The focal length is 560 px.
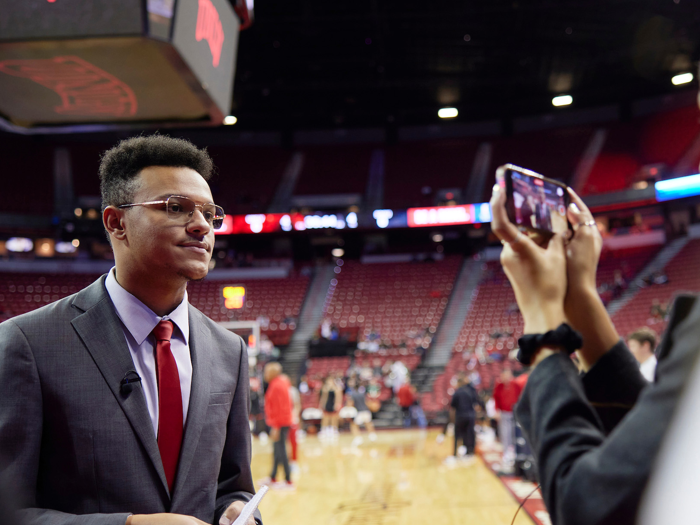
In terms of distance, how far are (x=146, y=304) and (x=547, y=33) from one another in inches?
616

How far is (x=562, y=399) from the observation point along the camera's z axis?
732mm

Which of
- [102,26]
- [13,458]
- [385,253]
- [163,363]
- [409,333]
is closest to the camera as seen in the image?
[13,458]

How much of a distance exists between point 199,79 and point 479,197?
19.2m

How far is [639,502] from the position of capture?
59 cm

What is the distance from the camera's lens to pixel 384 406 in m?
15.1

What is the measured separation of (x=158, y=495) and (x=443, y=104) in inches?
784

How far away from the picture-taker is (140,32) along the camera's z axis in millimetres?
2576

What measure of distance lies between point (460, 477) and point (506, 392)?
1.34 m

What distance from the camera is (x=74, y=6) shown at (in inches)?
103

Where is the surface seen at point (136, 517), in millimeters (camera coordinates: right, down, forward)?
(-469, 566, 1293)

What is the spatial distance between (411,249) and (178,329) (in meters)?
21.7

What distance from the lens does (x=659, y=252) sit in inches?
755

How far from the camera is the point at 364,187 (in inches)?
888

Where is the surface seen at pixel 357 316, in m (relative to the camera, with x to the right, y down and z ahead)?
(0.31, 1.96, 20.44)

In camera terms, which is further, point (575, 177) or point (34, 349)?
point (575, 177)

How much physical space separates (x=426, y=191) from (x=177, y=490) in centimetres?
2117

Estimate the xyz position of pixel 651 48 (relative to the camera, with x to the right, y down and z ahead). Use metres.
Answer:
(8.71, -6.18, 15.55)

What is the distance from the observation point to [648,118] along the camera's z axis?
19.5 metres

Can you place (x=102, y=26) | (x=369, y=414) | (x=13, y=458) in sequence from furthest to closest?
(x=369, y=414) → (x=102, y=26) → (x=13, y=458)

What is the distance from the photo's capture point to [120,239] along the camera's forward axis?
163cm

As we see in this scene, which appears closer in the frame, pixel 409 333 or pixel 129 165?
pixel 129 165

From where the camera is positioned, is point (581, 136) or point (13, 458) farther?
point (581, 136)
